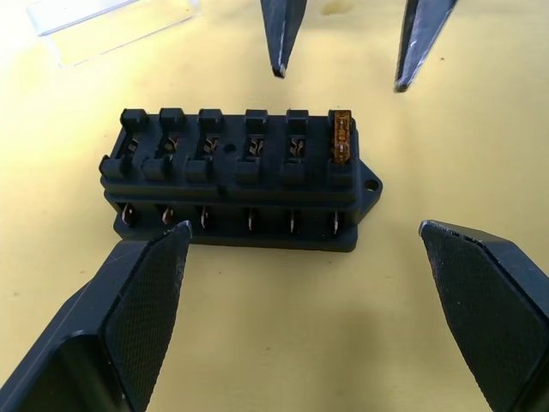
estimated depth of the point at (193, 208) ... 122 mm.
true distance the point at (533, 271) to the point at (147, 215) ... 120 mm.
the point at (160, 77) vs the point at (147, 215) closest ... The point at (147, 215).
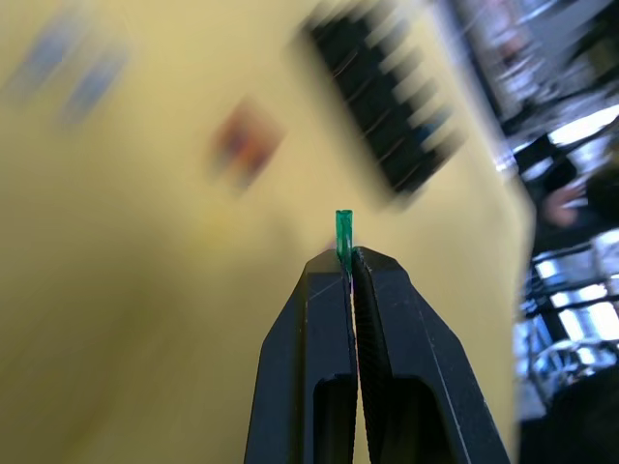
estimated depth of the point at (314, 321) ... 67 mm.
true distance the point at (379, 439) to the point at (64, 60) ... 116 mm.
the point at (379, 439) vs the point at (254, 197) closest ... The point at (379, 439).
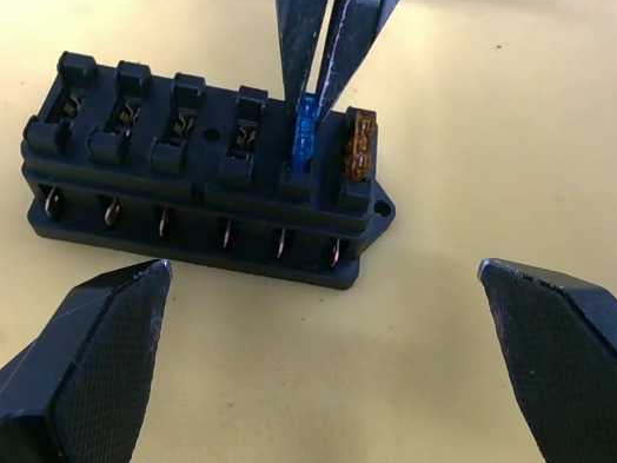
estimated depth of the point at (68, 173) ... 114 mm.
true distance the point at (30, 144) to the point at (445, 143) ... 129 mm.
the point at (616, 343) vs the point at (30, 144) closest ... The point at (616, 343).
